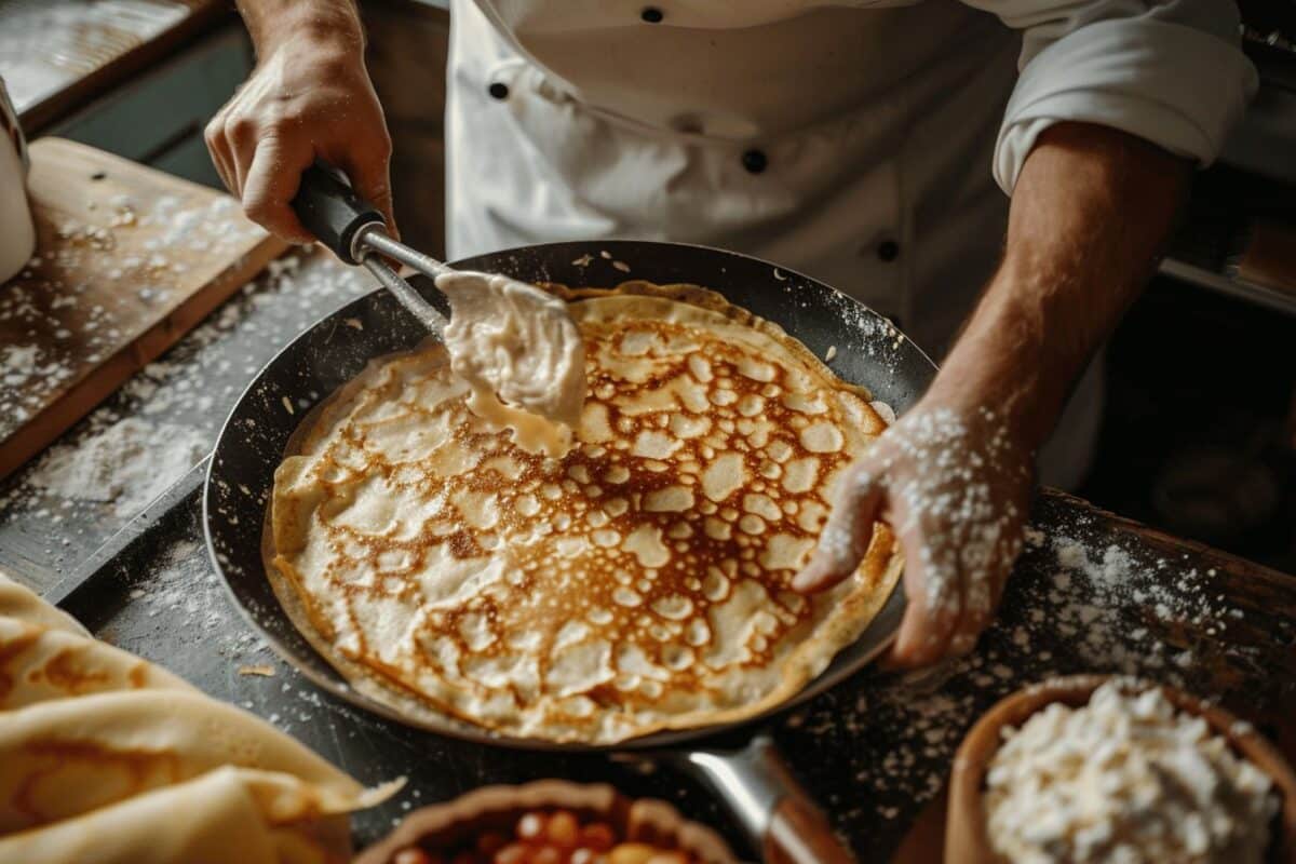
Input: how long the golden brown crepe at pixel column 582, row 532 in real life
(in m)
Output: 0.285 m
